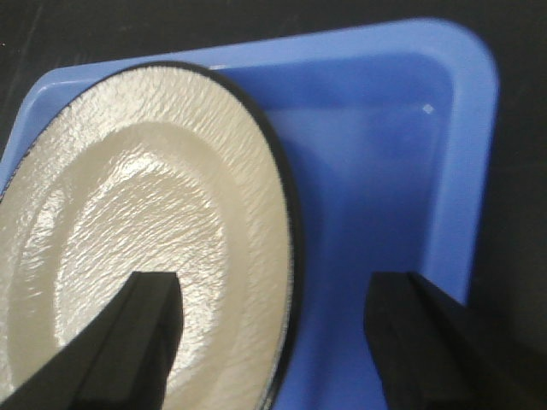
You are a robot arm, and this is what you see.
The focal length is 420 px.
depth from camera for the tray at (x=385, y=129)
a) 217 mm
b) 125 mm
a)
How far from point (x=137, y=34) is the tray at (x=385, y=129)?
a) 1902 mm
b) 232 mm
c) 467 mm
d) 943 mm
b)
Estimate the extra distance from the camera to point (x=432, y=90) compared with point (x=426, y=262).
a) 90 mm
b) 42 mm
b)
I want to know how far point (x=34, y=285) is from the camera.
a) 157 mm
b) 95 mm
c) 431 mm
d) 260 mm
d)
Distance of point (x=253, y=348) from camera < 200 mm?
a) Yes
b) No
a)
